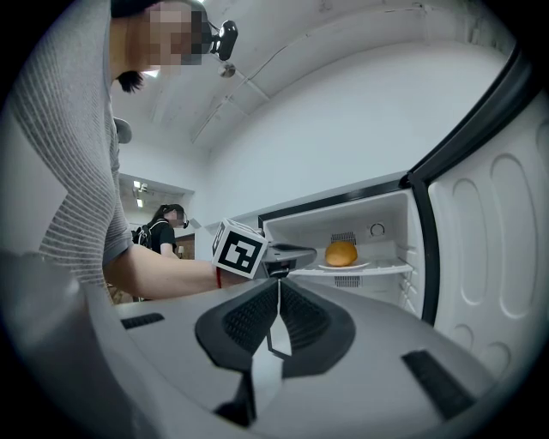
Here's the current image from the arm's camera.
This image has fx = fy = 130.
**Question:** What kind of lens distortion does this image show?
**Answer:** Strong wide-angle, fisheye-like curving

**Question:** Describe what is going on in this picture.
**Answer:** A person in a grey ribbed top, wearing a device on their head, is reaching toward a small white fridge-like compartment that holds a round orange-yellow item. A dark gripper fills the foreground, and a cube with a black-and-white marker is near the person's wrist. Another person in dark clothing is in the background of the white-walled room.

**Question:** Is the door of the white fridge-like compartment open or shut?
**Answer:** The door is open, swung out to the right.

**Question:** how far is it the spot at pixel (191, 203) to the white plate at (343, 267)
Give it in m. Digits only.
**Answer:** 2.77

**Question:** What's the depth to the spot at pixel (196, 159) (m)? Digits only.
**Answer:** 2.26

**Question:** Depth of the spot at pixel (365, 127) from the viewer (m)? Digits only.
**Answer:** 0.80

